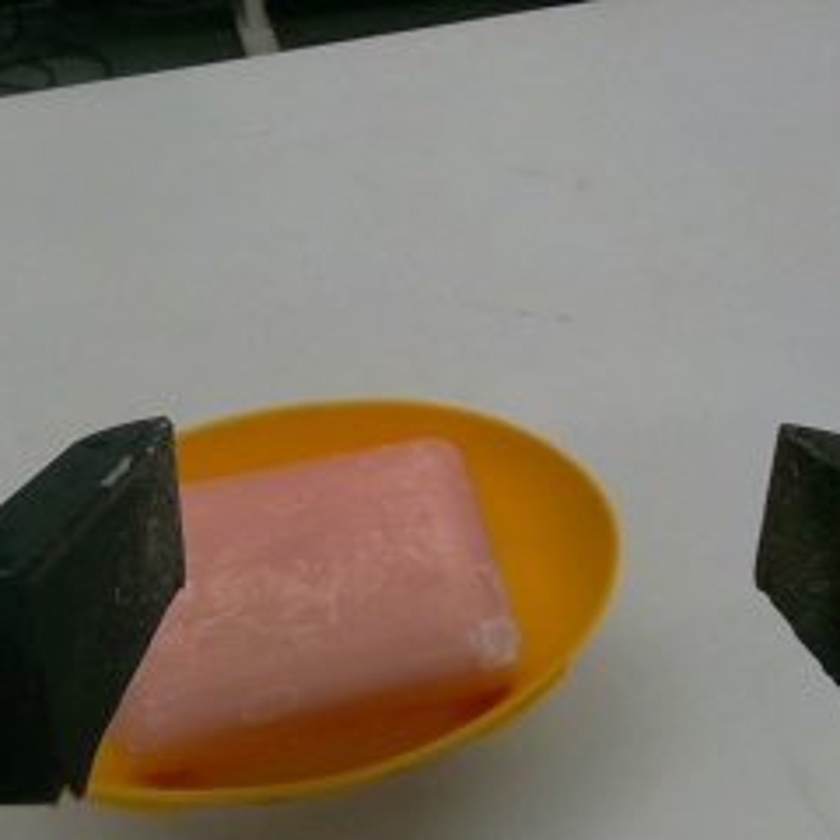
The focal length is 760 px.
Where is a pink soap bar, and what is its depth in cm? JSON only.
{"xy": [337, 628], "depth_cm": 14.1}
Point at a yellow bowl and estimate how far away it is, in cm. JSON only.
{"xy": [547, 516], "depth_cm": 16.5}
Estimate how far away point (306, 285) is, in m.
0.259
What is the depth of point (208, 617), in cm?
14.2
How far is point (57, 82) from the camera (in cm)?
134.3
